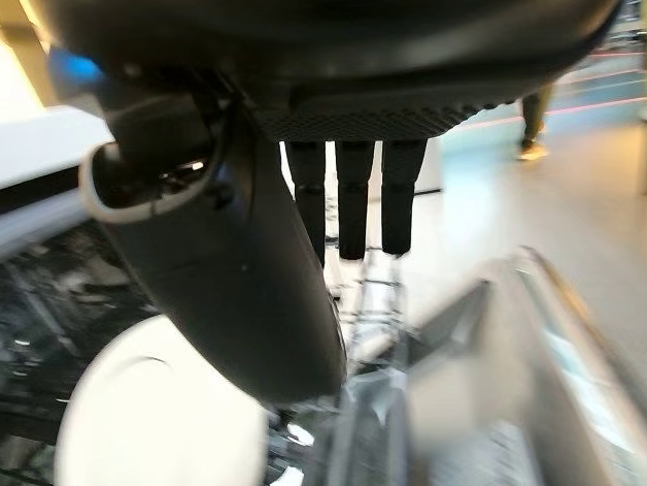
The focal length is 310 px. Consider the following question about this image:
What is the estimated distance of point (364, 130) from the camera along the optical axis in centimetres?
6.9

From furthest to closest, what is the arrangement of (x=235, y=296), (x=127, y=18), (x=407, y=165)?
1. (x=407, y=165)
2. (x=235, y=296)
3. (x=127, y=18)

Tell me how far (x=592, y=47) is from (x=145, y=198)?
0.078 m

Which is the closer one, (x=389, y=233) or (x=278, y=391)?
(x=278, y=391)

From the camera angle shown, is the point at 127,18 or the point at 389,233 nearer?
the point at 127,18

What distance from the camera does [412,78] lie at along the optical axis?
53 millimetres

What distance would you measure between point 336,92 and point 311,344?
2.46 inches

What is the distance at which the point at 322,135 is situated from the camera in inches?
2.70

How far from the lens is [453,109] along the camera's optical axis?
0.062 m

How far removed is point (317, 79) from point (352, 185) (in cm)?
9.0

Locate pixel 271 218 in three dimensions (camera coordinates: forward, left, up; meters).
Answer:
(0.063, 0.010, 0.005)

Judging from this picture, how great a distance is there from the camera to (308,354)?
0.087 meters

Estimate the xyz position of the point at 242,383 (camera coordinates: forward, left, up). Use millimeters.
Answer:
(86, 23, -39)

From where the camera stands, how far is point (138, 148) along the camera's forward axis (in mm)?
53

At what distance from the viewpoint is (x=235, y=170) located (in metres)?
0.053

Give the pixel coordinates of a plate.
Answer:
(148, 408)

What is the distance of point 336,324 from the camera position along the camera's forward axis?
0.102 metres
